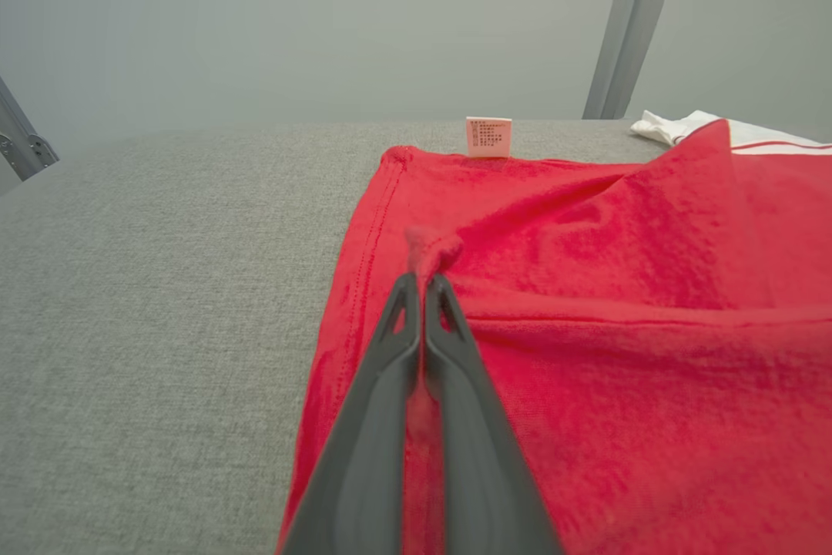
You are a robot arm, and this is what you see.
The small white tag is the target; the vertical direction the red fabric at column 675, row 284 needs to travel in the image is up.
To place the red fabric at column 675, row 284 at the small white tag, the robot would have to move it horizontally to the left in the image.
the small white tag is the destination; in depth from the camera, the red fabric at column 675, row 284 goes farther
